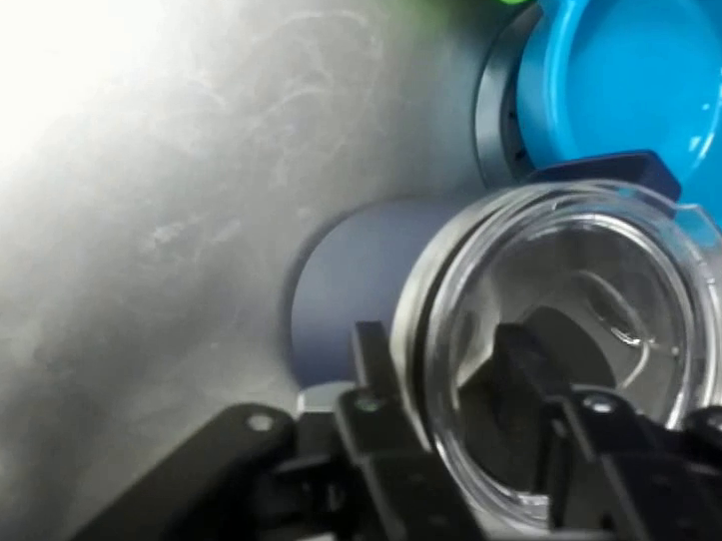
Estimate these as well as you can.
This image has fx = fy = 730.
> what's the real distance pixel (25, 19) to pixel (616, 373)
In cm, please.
Around 20.6 centimeters.
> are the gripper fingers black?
Yes, the gripper fingers are black.
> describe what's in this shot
A dark blue cup with a clear round lid sits on a scuffed grey surface, with a bright blue round dish at the top right and a gripper in the foreground.
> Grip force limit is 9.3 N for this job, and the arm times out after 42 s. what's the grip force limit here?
The grip force limit is 9.3 N.
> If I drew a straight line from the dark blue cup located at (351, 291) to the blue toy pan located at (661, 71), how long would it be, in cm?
About 17.7 centimeters, straight-line.
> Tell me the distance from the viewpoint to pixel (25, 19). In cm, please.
22.6 centimeters.
